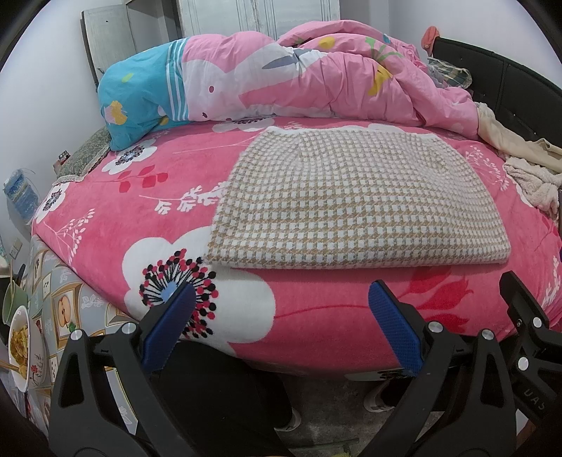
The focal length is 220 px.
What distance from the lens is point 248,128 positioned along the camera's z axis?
22.26 inches

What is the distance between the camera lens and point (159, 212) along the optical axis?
1.147 ft

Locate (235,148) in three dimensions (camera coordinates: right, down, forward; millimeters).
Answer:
(-112, -178, 478)

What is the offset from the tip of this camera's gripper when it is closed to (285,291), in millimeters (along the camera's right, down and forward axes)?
(3, 44, 111)

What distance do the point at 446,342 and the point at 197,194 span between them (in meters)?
0.40

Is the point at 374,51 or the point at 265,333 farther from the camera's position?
the point at 374,51

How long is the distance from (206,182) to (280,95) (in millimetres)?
323

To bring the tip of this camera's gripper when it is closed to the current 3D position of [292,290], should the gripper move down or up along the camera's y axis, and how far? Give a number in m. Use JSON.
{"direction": "down", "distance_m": 0.043}

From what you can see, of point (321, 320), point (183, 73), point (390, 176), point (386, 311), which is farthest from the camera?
point (183, 73)

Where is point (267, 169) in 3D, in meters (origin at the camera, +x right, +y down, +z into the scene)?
(-0.023, -0.082, 0.319)

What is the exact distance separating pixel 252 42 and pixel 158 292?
617mm

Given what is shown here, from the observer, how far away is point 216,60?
45.5cm

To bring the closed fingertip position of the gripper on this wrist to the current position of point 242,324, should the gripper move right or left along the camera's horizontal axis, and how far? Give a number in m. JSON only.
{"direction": "left", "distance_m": 0.047}

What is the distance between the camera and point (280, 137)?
0.39 m

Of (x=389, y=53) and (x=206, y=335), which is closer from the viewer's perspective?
(x=206, y=335)

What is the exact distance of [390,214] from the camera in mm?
230

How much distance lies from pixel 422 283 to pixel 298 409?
22.96 inches

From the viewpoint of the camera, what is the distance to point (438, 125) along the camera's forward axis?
1.568 ft

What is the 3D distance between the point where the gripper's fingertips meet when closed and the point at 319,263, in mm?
110

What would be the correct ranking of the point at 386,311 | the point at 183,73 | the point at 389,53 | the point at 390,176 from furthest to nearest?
the point at 183,73, the point at 389,53, the point at 390,176, the point at 386,311

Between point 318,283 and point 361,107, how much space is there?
0.51m

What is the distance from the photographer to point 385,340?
0.20 m

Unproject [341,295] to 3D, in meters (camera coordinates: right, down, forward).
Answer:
(0.067, 0.082, 0.230)

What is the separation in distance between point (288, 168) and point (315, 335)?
227 mm

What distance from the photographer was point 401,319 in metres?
0.07

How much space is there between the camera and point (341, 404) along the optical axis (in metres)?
0.48

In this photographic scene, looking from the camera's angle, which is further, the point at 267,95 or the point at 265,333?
the point at 267,95
